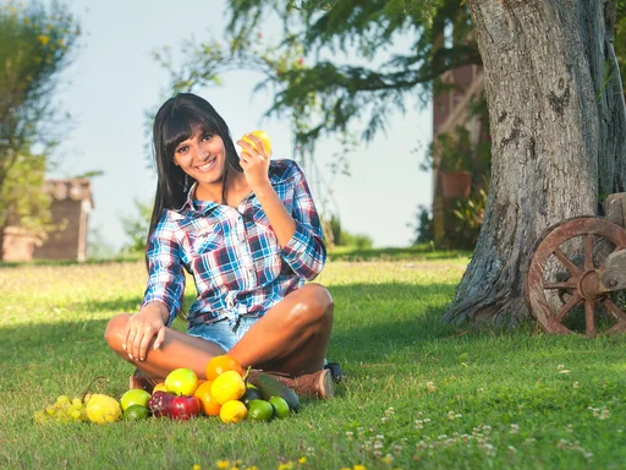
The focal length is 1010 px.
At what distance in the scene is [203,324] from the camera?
17.7 feet

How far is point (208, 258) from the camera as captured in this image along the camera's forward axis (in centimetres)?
527

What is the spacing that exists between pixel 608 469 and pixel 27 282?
11.9m

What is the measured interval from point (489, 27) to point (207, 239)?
3009 mm

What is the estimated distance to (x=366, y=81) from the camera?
52.3 ft

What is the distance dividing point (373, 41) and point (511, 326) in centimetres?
943

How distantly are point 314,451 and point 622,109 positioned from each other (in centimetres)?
495

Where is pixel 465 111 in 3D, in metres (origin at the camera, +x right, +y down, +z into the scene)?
(3.38, -2.73, 22.45)

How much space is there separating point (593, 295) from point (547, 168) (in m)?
1.07

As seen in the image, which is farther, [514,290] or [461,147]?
[461,147]

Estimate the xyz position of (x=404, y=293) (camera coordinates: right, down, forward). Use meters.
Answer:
(0.87, 0.56, 9.67)

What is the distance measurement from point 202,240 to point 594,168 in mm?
3157

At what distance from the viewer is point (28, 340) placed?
8875 mm

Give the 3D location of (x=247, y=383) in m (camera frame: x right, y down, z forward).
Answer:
(-0.30, 0.69, 4.70)

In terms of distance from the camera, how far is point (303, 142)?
54.6ft

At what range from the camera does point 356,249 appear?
65.9ft

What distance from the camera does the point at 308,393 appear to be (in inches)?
198

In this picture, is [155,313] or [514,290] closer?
[155,313]

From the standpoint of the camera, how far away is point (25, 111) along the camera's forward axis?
72.8 feet

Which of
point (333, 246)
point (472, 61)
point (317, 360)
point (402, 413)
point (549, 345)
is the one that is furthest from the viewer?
point (333, 246)

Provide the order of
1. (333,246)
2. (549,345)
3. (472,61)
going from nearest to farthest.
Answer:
1. (549,345)
2. (472,61)
3. (333,246)

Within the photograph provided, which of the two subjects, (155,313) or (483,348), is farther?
(483,348)

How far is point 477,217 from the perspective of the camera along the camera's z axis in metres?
15.8
